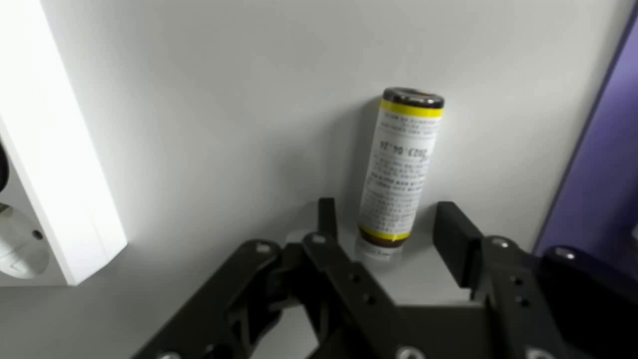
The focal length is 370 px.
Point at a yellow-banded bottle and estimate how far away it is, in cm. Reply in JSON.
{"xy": [401, 169], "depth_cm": 13.9}
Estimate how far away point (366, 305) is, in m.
0.087
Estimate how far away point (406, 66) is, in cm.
14.6
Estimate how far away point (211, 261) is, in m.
0.198
